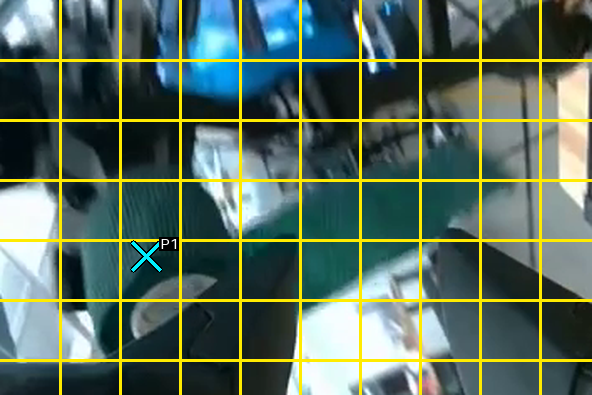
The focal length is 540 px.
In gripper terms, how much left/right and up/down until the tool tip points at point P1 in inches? 2.6 inches to the left and 1.2 inches down
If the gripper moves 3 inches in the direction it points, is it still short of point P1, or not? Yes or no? no
